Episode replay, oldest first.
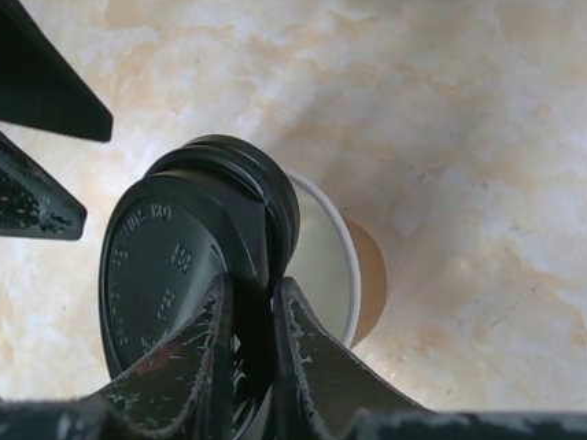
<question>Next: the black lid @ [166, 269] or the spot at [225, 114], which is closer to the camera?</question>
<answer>The black lid @ [166, 269].</answer>
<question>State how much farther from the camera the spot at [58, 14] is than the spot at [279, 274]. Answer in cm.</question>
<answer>22.9 cm.</answer>
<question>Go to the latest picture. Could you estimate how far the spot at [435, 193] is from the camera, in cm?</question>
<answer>27.2 cm.</answer>
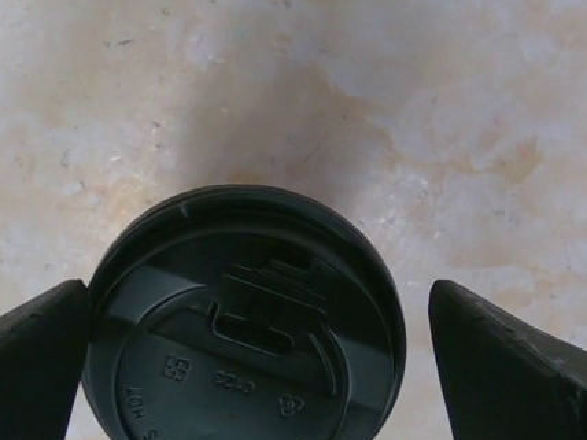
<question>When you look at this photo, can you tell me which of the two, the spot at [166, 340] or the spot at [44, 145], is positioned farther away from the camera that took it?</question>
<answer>The spot at [44, 145].</answer>
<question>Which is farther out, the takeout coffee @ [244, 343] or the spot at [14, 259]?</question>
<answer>The spot at [14, 259].</answer>
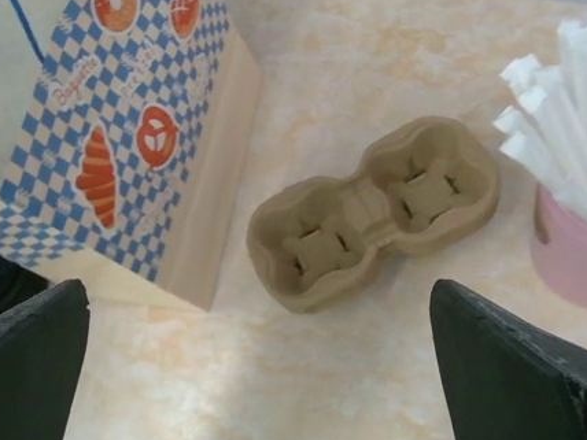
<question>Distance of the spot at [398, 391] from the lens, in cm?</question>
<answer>50.8 cm.</answer>
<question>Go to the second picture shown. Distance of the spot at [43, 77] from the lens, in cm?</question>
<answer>22.8 cm.</answer>
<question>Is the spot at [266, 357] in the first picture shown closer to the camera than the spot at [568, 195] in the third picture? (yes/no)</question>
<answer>Yes.</answer>
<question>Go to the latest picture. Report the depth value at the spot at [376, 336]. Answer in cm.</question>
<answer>53.1 cm.</answer>
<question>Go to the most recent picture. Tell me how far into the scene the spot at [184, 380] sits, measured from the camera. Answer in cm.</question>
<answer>56.8 cm.</answer>
